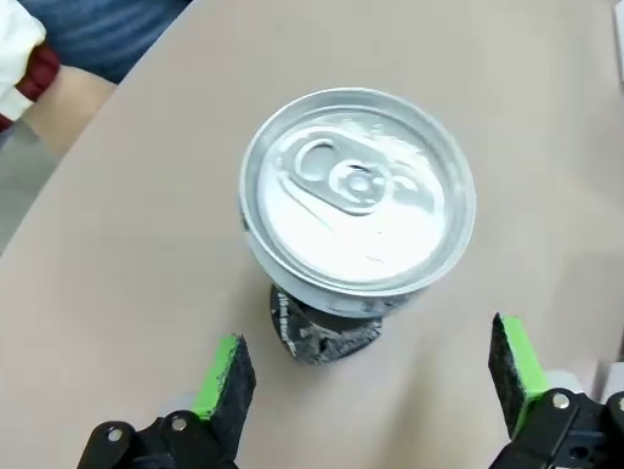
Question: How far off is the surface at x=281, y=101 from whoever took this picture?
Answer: 25.7 centimeters

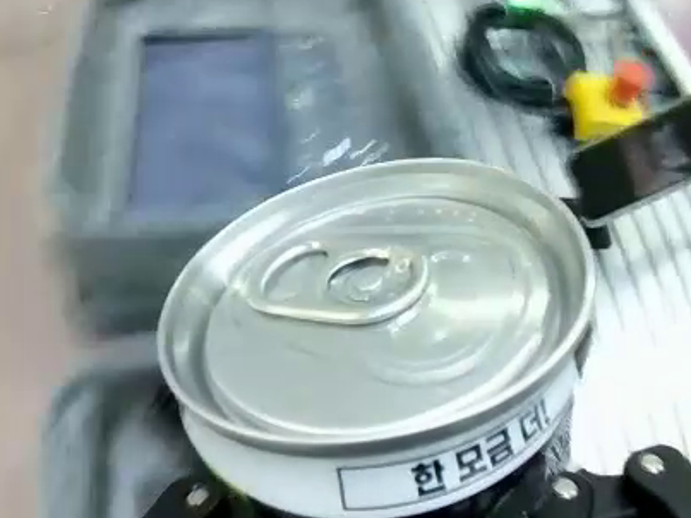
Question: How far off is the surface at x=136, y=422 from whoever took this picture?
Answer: 31.1 centimeters

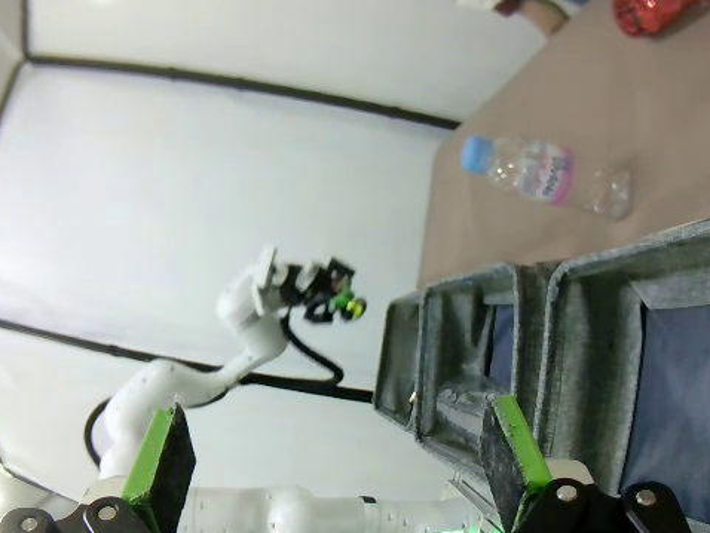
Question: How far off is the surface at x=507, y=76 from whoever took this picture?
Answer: 163.9 centimeters

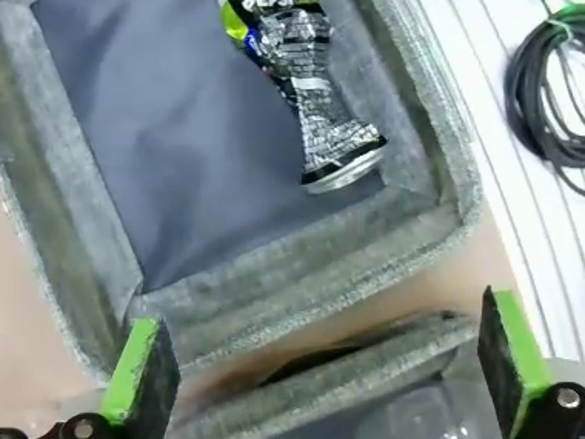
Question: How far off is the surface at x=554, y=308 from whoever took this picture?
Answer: 49.9 centimeters

